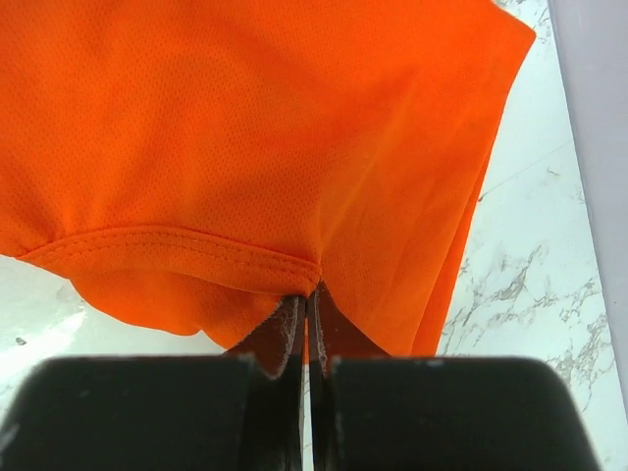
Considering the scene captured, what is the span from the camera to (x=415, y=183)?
191 mm

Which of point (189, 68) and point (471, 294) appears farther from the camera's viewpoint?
point (471, 294)

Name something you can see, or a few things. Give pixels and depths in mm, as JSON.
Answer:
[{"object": "bright orange-red cloth t-shirt", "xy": [245, 128], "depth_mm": 137}, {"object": "white marble table", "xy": [515, 260], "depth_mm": 257}]

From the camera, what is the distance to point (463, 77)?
196 millimetres

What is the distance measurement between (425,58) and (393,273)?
105mm

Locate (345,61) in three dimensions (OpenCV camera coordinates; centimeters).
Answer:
(1.4, -7.4, 16.2)

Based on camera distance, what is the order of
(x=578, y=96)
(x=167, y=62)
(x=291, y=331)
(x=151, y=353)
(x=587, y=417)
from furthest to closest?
(x=587, y=417) > (x=578, y=96) > (x=151, y=353) > (x=167, y=62) > (x=291, y=331)

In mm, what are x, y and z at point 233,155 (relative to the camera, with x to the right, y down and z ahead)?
(-28, -28, 134)

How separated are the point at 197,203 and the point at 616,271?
311 mm

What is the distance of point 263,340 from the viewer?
3.42 inches

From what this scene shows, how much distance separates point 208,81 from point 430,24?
114 mm

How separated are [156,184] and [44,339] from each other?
0.086 m

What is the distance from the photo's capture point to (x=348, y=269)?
17.7 centimetres

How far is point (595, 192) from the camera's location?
0.271 meters

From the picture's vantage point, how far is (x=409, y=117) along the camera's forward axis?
0.182m

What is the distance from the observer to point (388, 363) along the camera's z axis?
0.109 ft

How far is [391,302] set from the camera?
195 mm

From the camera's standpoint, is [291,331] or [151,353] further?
[151,353]
